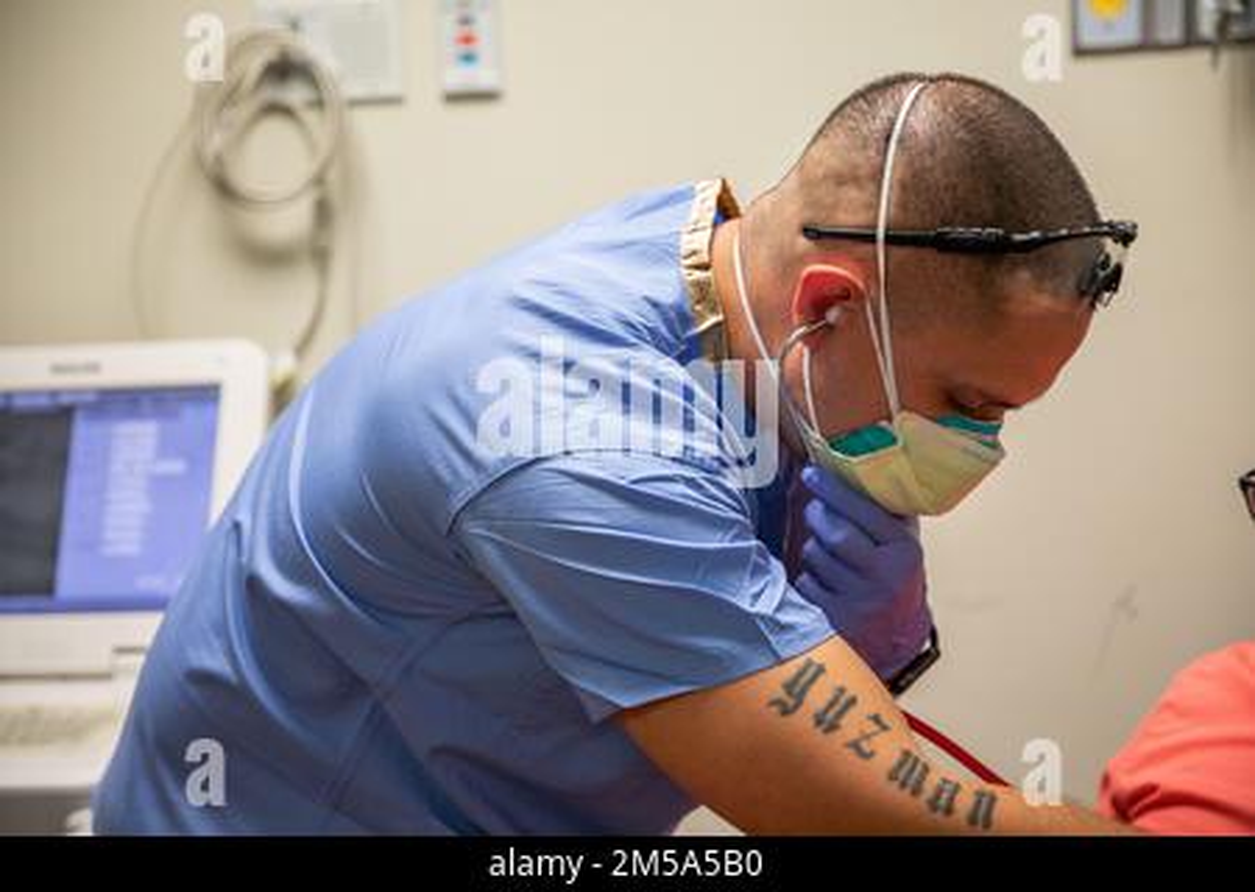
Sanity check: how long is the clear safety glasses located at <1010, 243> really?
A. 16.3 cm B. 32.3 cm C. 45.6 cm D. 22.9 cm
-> A. 16.3 cm
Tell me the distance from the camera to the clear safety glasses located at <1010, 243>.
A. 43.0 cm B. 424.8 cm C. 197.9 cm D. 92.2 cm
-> D. 92.2 cm
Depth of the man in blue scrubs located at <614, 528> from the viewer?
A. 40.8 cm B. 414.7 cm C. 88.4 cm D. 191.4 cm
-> C. 88.4 cm
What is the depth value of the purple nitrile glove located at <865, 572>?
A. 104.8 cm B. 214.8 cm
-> A. 104.8 cm
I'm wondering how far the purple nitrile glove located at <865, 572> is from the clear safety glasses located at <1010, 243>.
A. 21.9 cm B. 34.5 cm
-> A. 21.9 cm
